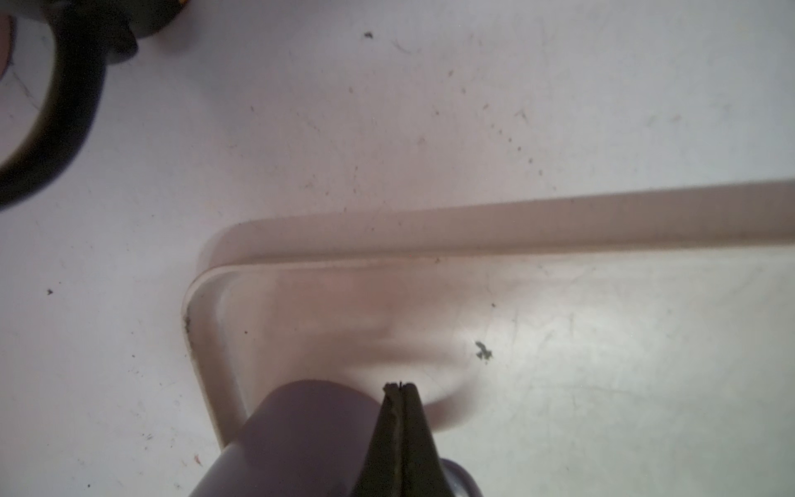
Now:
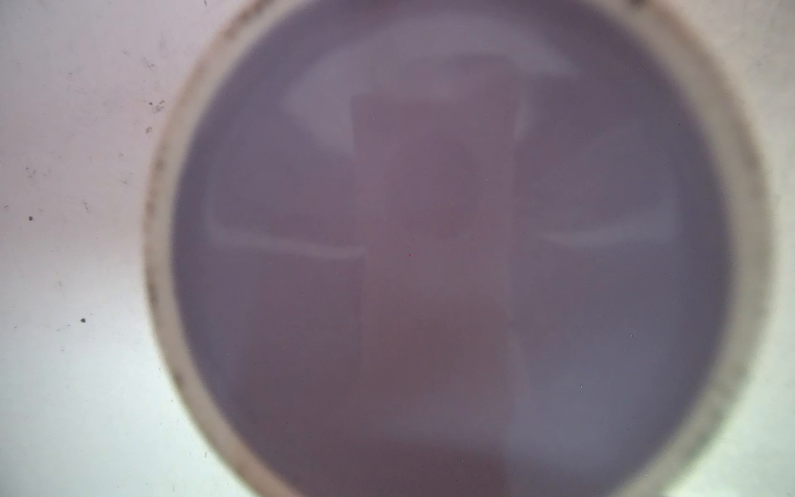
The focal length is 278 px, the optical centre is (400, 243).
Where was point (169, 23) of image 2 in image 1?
[140, 393]
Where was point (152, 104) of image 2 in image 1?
[144, 434]
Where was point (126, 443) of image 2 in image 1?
out of view
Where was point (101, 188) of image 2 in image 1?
[127, 474]
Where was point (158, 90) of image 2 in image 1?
[145, 428]
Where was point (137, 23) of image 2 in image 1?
[120, 391]
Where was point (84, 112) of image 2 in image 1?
[104, 434]
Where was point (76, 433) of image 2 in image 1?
out of view
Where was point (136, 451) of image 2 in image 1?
out of view
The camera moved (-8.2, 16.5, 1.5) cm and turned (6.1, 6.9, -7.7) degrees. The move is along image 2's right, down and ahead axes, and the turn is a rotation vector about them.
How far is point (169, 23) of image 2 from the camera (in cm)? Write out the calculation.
Match in image 1: (140, 393)
Lens distortion: small, but non-square pixels can throw off triangulation
Depth by eye ≈ 12.0 cm
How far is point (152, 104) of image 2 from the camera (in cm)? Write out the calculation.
Match in image 1: (144, 434)
Lens distortion: small, but non-square pixels can throw off triangulation
Depth by eye ≈ 12.7 cm
